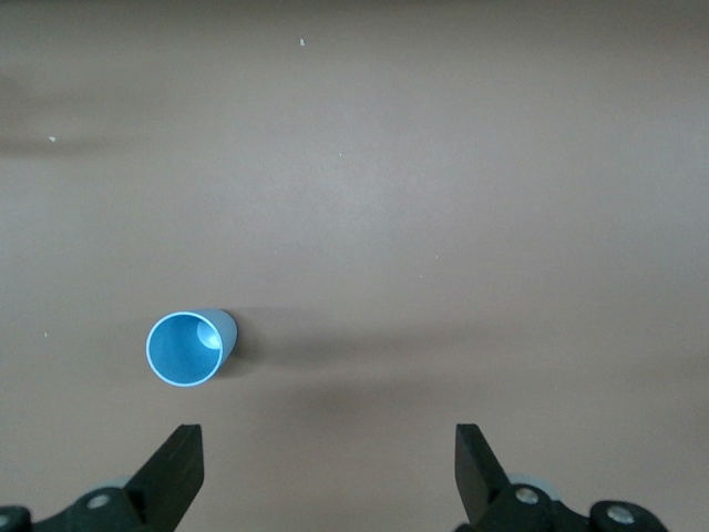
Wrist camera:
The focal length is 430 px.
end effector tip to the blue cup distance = 40.2 centimeters
